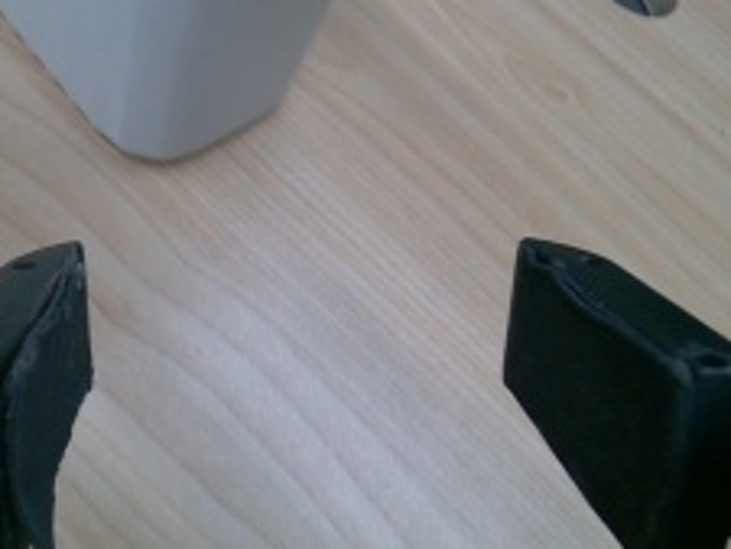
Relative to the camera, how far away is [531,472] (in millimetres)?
212

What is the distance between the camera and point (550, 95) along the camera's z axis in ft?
0.94

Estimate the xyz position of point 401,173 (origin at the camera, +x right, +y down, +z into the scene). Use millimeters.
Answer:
(11, -34, 240)

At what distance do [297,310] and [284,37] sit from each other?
0.08m

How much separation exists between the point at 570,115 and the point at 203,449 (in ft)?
0.63

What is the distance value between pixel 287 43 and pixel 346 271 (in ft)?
0.23

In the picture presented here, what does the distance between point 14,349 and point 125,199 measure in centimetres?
13.5

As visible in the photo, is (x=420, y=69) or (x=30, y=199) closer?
(x=30, y=199)

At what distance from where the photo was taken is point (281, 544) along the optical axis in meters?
0.17

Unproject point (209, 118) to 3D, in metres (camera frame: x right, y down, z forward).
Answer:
(-0.044, -0.044, 0.193)

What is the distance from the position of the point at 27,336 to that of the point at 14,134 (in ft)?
0.47

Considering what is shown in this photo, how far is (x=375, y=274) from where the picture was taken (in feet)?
0.72

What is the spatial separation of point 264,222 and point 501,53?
5.23 inches

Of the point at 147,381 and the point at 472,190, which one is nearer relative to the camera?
the point at 147,381

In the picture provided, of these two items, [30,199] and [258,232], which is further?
[258,232]

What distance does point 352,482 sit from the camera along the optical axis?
0.19 metres

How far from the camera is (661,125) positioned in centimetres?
30.2

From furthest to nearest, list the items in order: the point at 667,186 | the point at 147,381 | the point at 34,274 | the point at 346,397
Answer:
the point at 667,186, the point at 346,397, the point at 147,381, the point at 34,274

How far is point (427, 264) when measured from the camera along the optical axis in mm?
228

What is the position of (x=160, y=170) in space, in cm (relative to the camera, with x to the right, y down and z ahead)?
(-6.1, -3.1, 20.4)

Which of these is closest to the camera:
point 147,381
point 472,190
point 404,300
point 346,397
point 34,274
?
point 34,274

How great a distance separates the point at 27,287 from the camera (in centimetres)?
7.9

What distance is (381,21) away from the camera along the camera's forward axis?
26.8 centimetres
